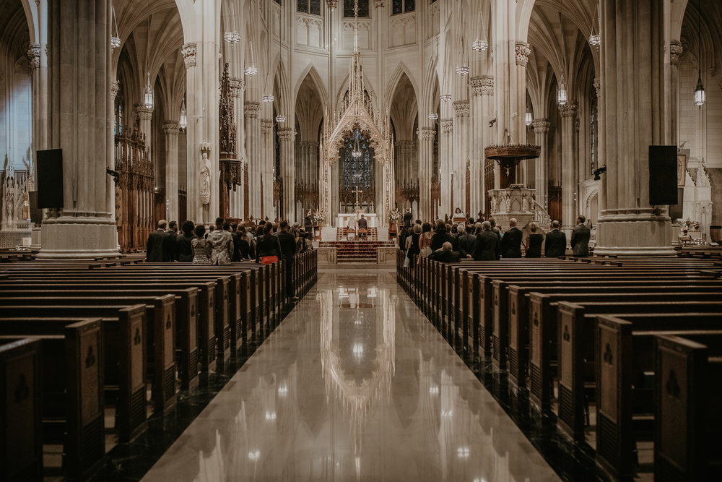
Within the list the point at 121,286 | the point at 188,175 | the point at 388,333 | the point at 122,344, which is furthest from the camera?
the point at 188,175

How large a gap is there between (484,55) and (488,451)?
2153cm

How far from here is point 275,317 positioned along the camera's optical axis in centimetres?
886

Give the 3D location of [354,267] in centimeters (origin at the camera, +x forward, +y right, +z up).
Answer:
(2211, -27, -102)

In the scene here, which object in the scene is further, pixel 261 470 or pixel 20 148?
pixel 20 148

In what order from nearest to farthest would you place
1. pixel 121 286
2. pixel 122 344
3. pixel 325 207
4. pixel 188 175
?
1. pixel 122 344
2. pixel 121 286
3. pixel 188 175
4. pixel 325 207

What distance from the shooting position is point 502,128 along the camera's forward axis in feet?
58.2

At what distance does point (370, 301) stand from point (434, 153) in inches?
1312

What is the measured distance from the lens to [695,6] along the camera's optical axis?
73.8 ft

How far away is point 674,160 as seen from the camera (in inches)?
401

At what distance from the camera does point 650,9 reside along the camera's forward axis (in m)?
10.3

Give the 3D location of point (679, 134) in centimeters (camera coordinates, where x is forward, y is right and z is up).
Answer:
(2344, 1320, 441)

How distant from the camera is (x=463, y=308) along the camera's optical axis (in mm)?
7062

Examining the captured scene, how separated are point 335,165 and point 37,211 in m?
23.5

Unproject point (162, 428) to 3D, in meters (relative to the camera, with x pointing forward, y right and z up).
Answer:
(3.71, -1.31, -1.23)

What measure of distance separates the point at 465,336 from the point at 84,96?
27.8 feet

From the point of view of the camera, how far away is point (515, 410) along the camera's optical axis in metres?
4.06

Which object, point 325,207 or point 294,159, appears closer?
point 325,207

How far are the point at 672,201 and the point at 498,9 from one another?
34.6 ft

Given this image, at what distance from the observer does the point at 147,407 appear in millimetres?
4152

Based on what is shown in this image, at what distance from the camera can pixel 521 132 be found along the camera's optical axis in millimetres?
17828

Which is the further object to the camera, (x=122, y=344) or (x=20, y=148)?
(x=20, y=148)

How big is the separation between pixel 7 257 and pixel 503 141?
1358 centimetres
